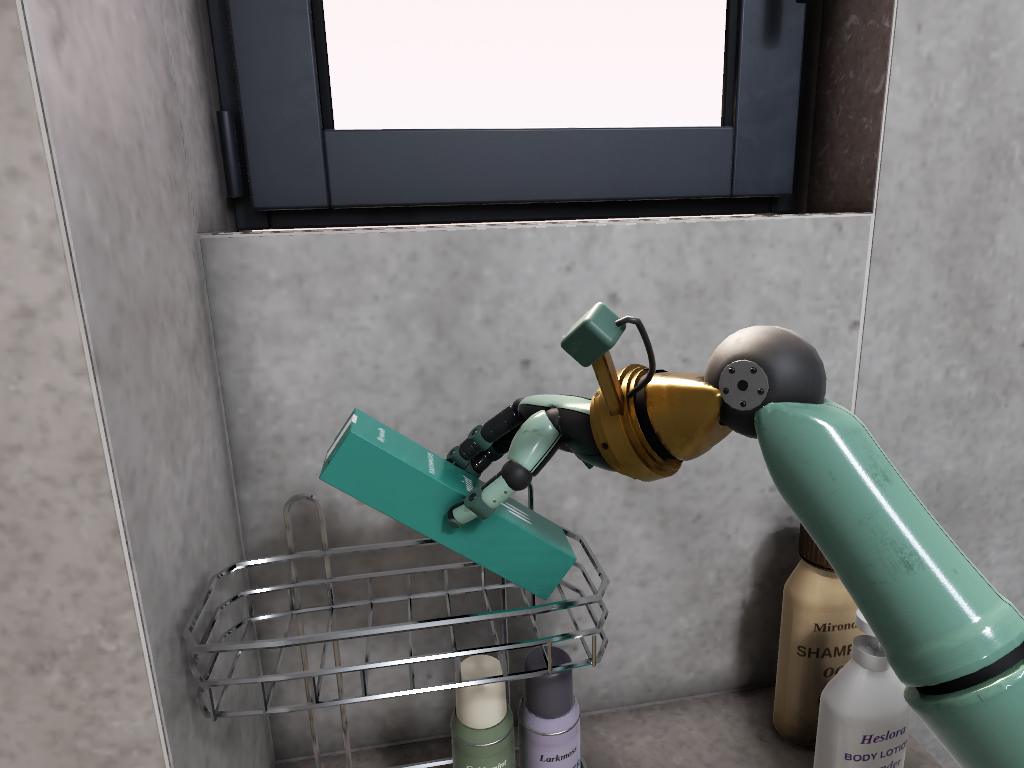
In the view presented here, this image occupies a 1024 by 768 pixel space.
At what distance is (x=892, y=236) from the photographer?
22.93 inches

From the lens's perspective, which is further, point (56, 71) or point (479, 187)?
point (479, 187)

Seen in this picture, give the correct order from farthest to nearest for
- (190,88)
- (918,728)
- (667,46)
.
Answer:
(918,728) → (667,46) → (190,88)

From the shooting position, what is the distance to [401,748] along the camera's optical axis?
24.23 inches

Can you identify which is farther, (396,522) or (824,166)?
(824,166)

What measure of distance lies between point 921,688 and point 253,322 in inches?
18.64

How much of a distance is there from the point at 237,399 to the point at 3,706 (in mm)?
241

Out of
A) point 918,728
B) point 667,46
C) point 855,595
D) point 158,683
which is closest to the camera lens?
point 855,595

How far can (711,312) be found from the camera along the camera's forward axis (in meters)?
0.570

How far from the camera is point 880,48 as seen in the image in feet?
1.809

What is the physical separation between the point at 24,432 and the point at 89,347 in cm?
5.2

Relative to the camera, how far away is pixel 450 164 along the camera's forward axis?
588 mm

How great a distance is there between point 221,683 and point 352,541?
19.3 centimetres

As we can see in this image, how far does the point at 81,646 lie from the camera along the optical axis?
343 mm

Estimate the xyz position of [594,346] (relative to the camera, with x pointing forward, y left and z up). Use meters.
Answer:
(0.294, -0.037, 0.017)

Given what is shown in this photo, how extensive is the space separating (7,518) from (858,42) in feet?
2.342

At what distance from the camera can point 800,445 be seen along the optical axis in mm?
289

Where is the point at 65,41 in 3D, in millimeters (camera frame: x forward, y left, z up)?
(305, 210, 161)

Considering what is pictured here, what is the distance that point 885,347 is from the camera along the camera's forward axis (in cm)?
60.9

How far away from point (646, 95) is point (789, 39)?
14.5 cm

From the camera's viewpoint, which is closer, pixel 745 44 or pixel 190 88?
pixel 190 88

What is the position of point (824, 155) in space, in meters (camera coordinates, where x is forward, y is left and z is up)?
(0.632, -0.304, 0.222)

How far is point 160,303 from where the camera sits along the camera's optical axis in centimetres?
40.2
